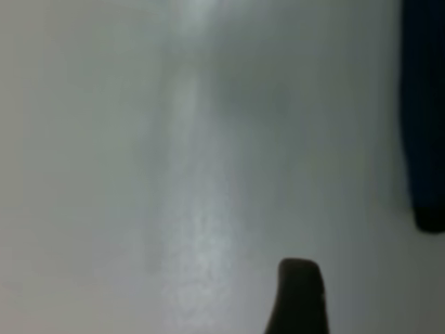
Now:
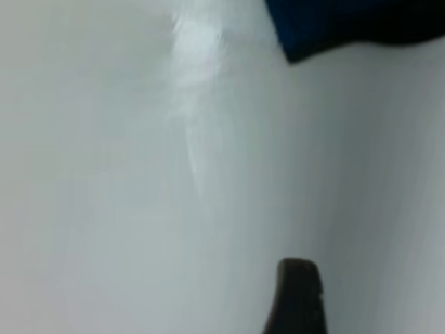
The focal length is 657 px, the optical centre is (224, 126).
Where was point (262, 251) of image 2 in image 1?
out of view
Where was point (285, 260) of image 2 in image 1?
on the gripper
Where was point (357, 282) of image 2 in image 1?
out of view
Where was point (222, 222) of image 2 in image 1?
out of view
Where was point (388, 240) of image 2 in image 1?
out of view
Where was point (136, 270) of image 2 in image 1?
out of view
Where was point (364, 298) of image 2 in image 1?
out of view
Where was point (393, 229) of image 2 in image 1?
out of view
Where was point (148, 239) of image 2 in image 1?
out of view
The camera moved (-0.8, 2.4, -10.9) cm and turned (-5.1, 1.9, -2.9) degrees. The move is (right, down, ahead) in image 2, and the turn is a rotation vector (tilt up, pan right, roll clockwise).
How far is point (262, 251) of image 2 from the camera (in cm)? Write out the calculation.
Match in image 1: out of view, so can't triangulate
Depth ≈ 34.9 cm
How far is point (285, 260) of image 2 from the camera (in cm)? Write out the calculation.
Match in image 1: it moves with the camera, so can't triangulate
Depth ≈ 35.0 cm
